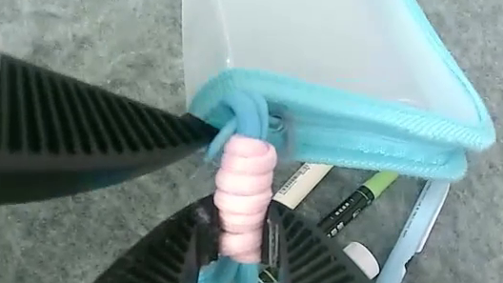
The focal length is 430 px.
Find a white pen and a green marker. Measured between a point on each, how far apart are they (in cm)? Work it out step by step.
White pen: at (303, 183), depth ≈ 22.2 cm
Green marker: at (363, 197), depth ≈ 22.9 cm
Gap across the image ≈ 3.3 cm
Depth gap = 22.9 − 22.2 = 0.7 cm
Straight-line distance = √(gap across the image² + depth gap²) = √(3.3² + 0.7²) = 3.4 cm
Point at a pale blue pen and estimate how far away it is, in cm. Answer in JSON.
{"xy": [412, 243], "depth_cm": 22.9}
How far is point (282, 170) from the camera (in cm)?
23.2
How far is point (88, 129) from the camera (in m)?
0.086
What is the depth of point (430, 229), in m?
0.235
